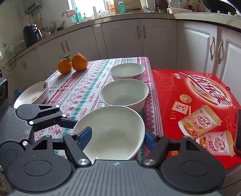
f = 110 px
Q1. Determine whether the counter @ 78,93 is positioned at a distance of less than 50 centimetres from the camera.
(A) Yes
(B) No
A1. (A) Yes

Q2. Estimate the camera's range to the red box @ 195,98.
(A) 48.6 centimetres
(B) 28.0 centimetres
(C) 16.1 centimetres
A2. (B) 28.0 centimetres

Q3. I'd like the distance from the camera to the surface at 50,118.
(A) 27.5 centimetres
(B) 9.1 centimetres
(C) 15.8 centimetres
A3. (C) 15.8 centimetres

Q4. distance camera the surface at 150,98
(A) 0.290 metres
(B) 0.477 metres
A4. (A) 0.290 metres

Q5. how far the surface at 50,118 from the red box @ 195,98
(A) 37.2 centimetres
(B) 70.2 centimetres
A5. (A) 37.2 centimetres

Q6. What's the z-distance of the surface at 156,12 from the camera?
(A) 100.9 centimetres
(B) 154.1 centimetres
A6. (A) 100.9 centimetres

